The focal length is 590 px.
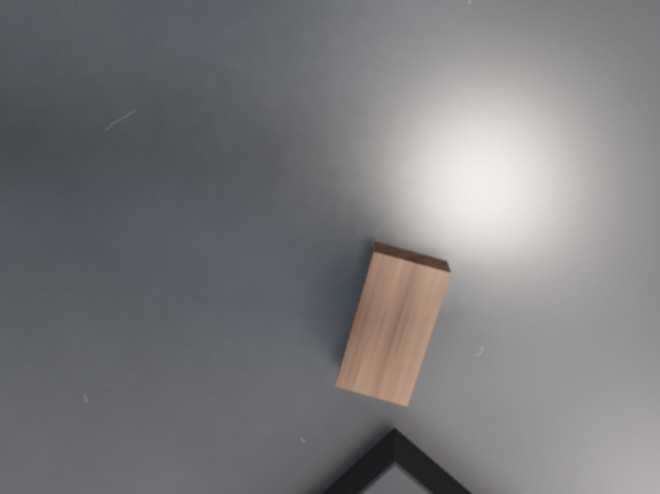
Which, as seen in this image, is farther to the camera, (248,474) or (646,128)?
(248,474)

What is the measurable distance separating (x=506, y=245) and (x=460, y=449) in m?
0.078

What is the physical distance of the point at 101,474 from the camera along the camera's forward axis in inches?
9.18

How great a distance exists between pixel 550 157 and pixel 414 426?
0.105 metres

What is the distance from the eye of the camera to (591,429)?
0.206 m

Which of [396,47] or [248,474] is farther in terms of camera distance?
[248,474]

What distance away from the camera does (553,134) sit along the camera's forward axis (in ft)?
0.603

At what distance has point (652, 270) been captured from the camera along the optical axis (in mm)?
191

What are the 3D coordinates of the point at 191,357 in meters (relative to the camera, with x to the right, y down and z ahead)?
(-0.051, 0.041, 0.216)

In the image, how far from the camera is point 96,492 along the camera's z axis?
23.6 centimetres

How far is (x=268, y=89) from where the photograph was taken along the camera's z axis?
190 millimetres

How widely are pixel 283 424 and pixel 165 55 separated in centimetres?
13.5

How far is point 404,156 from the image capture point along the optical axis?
19.0 centimetres

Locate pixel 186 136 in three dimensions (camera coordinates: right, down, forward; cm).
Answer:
(-4.7, -3.6, 19.6)

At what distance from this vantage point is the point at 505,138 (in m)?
0.186

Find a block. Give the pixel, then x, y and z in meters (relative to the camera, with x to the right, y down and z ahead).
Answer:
(392, 323), at (0.020, 0.025, 0.190)

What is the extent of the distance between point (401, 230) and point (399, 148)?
2.7 centimetres
